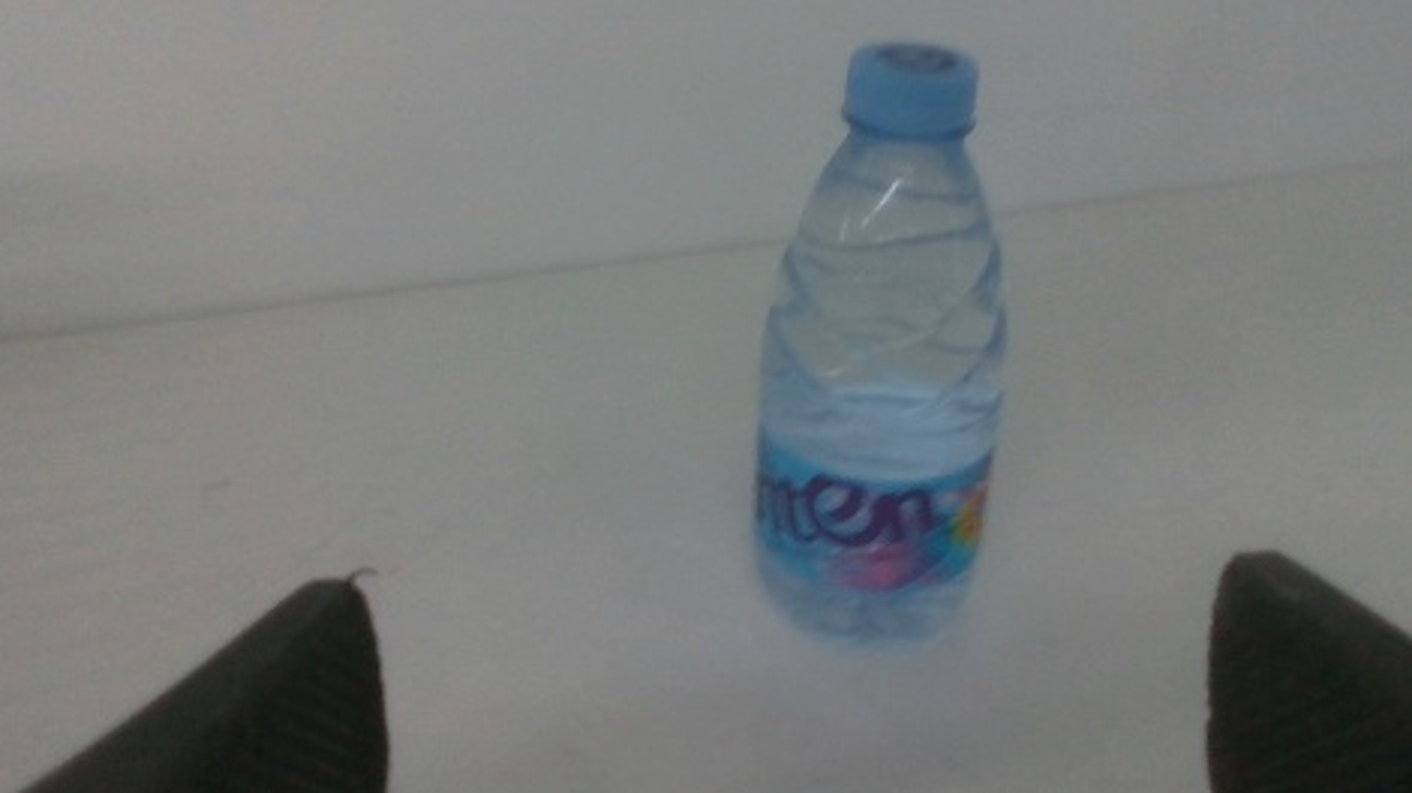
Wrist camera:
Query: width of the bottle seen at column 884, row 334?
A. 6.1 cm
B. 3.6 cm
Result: A
